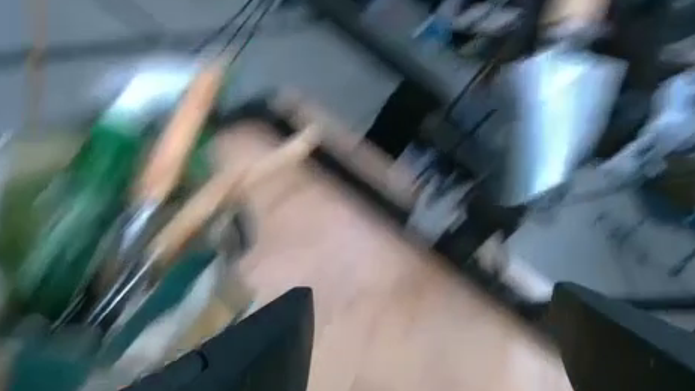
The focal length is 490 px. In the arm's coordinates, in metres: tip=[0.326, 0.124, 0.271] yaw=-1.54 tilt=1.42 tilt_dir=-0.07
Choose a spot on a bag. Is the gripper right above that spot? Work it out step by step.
Bag: at (36, 255)
Where the gripper would land: below the image
Offset right in the image ≈ -0.121 m
Offset up in the image ≈ 0.120 m
Image right, in the arm's axes = (cos(yaw), sin(yaw)) = (cos(-1.54), sin(-1.54)) = (0.031, -1.000)
Image up, in the arm's axes = (-sin(yaw), cos(yaw)) = (1.000, 0.031)
Move = offset right × image right + offset up × image up = -0.121 × (0.031, -1.000) + 0.120 × (1.000, 0.031) = (0.116, 0.125) m
Target = tip + move = (0.326, 0.124) + (0.116, 0.125) = (0.442, 0.249) m
Length of the move = √(0.116² + 0.125²) = 0.171 m
Lined up (within 0.02 m)? 0.171 ≥ 0.02, so no
